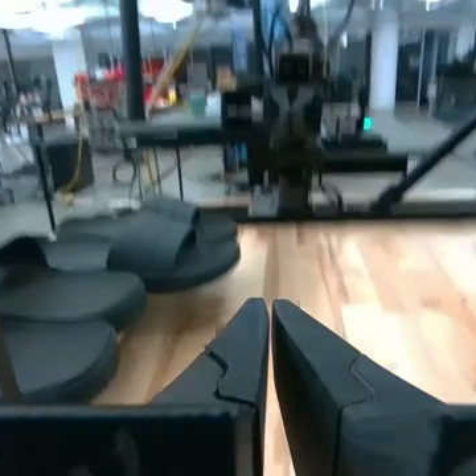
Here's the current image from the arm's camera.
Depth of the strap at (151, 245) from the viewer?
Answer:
52.6 cm
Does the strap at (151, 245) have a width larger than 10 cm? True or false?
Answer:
false
